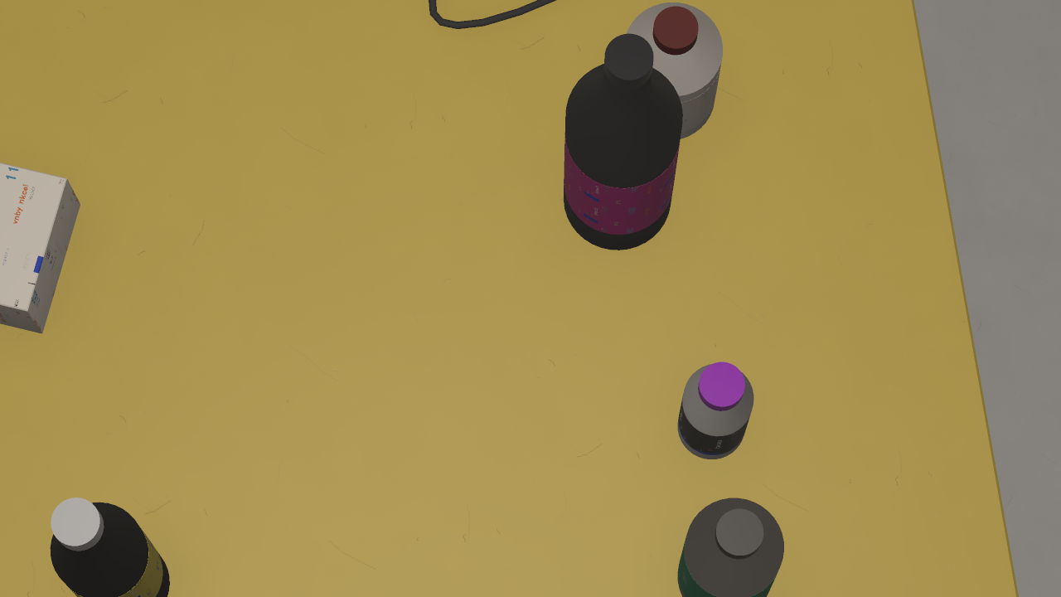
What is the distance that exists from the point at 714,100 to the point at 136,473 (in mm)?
480

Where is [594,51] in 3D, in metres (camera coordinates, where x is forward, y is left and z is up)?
(2.156, -0.046, 0.176)

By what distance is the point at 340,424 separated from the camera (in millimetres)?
2087

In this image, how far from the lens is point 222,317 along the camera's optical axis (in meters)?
2.107

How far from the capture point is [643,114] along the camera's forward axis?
1900 mm

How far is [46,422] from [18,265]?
11.5 centimetres

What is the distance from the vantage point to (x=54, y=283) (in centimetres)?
210.4

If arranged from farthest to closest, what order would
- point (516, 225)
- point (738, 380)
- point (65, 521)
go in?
point (516, 225) > point (738, 380) > point (65, 521)

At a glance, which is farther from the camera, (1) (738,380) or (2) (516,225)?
(2) (516,225)

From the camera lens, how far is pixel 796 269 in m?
2.114

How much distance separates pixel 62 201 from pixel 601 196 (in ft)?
1.230

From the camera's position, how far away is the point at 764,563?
1926 millimetres

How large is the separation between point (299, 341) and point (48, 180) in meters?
0.206

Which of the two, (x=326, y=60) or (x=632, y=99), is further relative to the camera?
(x=326, y=60)

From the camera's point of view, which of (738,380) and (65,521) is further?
(738,380)

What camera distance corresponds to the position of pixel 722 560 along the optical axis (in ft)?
6.285

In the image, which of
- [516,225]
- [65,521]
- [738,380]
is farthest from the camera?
[516,225]

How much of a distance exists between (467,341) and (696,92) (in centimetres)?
23.7

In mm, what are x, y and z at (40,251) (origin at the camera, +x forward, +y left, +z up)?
(2053, 334, 32)

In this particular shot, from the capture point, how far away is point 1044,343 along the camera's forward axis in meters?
2.907

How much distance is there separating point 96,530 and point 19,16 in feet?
1.599

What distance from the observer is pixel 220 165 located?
2135 mm

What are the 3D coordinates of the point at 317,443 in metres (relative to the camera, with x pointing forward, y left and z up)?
(2.084, 0.147, -0.100)
